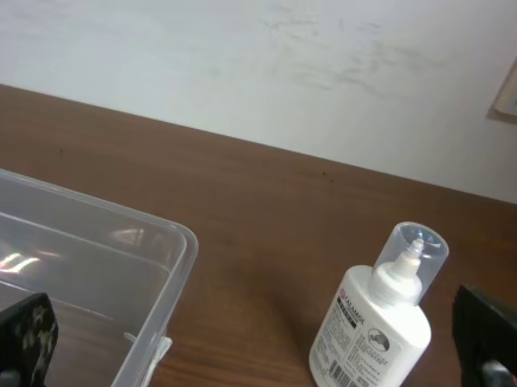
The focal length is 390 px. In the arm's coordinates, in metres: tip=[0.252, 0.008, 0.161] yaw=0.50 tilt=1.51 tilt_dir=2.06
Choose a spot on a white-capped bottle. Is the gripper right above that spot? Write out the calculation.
White-capped bottle: at (375, 333)
Going straight down, the gripper lands: below the image
Error right in the image ≈ 0.098 m
Error up in the image ≈ 0.084 m
Image right, in the arm's axes = (cos(yaw), sin(yaw)) = (cos(0.50), sin(0.50)) = (0.878, 0.479)
Image up, in the arm's axes = (-sin(yaw), cos(yaw)) = (-0.479, 0.878)
Move = error right × image right + error up × image up = 0.098 × (0.878, 0.479) + 0.084 × (-0.479, 0.878) = (0.046, 0.121) m
New position = tip + move = (0.252, 0.008) + (0.046, 0.121) = (0.298, 0.129) m
Distance to move = √(0.046² + 0.121²) = 0.129 m
Lined up (within 0.02 m)? 0.129 ≥ 0.02, so no
